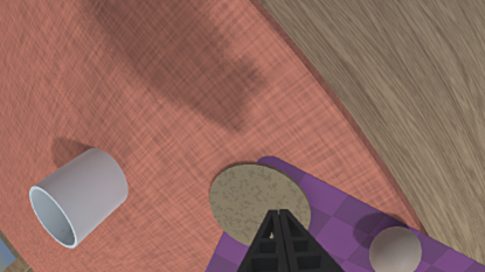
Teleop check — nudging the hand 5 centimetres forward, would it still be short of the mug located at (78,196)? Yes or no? Yes.
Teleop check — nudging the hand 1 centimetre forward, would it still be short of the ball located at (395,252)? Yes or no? Yes.
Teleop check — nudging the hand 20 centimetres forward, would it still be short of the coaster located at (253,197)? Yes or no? No.
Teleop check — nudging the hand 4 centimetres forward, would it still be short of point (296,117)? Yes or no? Yes.
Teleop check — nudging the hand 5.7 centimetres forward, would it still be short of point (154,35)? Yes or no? Yes.
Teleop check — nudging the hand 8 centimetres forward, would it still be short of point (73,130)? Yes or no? Yes.
